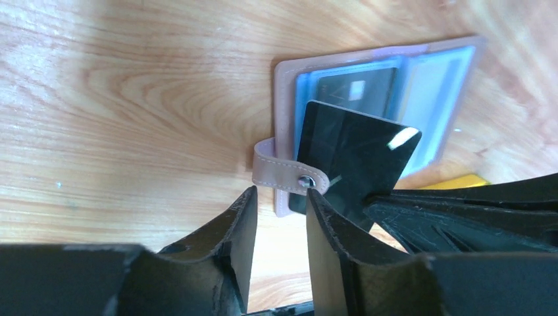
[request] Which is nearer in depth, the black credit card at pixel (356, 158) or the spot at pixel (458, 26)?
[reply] The black credit card at pixel (356, 158).
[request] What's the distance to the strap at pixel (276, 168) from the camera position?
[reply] Roughly 14.9 centimetres.
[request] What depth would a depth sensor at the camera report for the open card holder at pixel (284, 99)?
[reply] Roughly 14.9 centimetres.
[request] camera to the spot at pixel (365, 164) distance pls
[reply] Roughly 15.1 centimetres.
